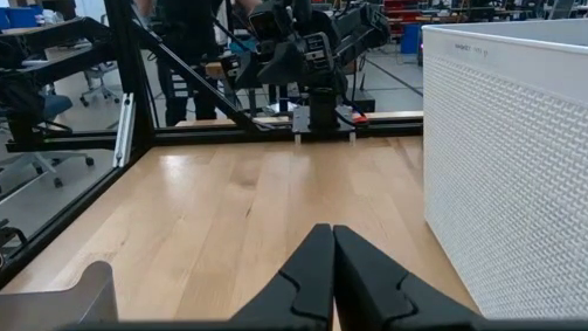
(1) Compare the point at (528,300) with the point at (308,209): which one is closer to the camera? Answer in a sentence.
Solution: The point at (528,300) is the nearer one.
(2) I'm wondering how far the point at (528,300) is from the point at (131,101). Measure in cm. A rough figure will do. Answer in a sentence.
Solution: The distance is about 70 cm.
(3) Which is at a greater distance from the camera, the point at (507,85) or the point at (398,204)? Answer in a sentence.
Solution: The point at (398,204) is the farther one.
